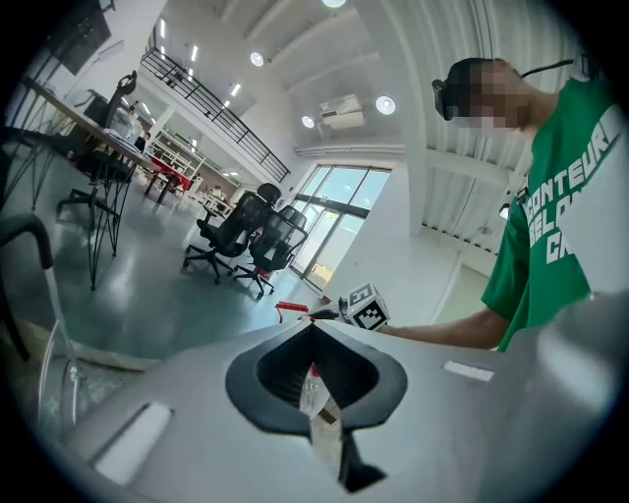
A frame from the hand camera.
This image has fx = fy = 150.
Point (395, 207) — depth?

132.0 inches

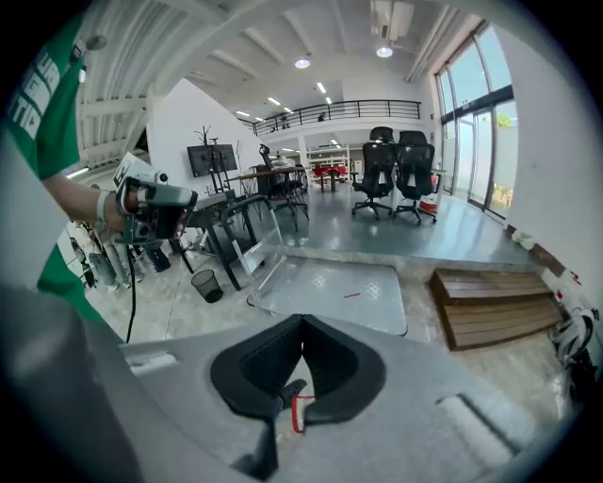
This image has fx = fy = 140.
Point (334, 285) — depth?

41.3 inches

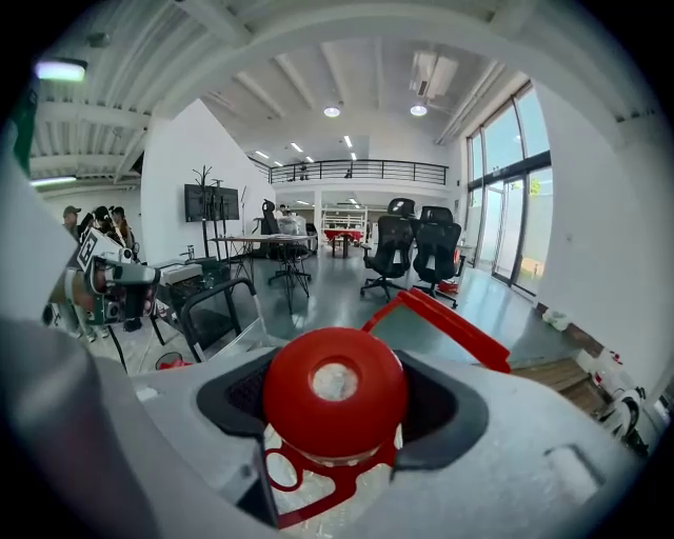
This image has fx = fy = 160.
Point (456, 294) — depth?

83.8 inches

